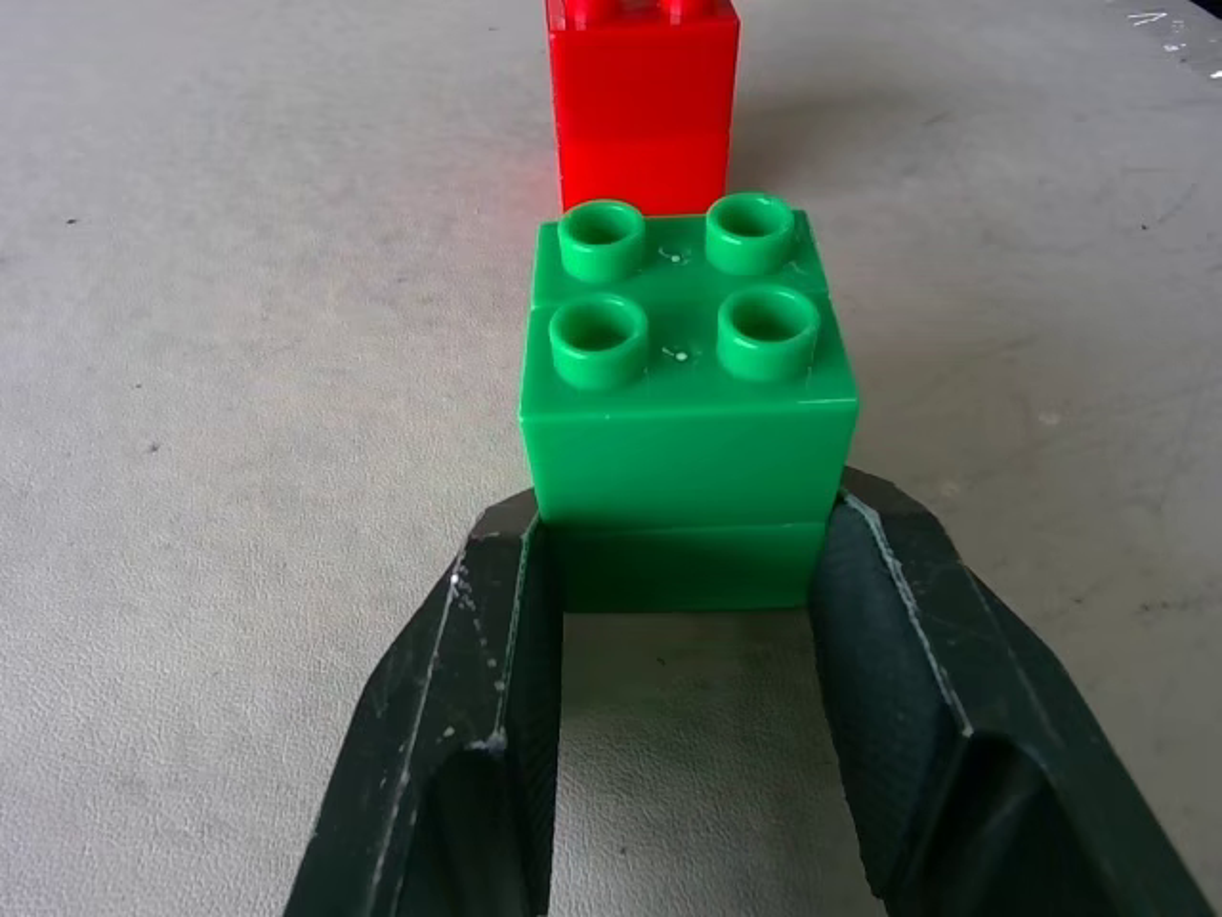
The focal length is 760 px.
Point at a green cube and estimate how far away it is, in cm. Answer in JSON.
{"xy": [690, 392], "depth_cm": 7.4}
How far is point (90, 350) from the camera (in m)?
0.138
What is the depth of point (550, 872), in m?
0.079
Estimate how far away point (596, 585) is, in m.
0.096
